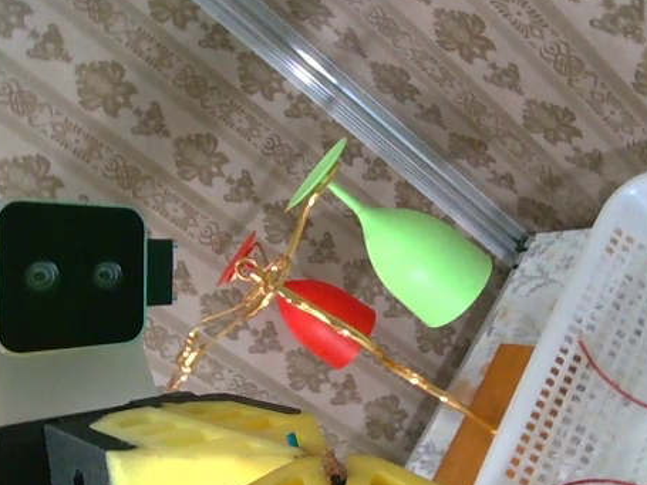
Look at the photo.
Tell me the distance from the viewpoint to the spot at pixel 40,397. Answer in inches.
Estimated at 6.2 inches.
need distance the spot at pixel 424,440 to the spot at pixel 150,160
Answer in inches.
Straight line: 19.1 inches.
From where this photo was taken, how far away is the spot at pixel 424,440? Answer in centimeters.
About 69.1 centimeters.
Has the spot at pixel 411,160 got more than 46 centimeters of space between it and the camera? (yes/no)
Yes.
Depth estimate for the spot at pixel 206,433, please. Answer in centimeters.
About 11.4 centimeters from the camera.
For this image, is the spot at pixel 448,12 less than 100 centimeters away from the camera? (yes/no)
Yes.
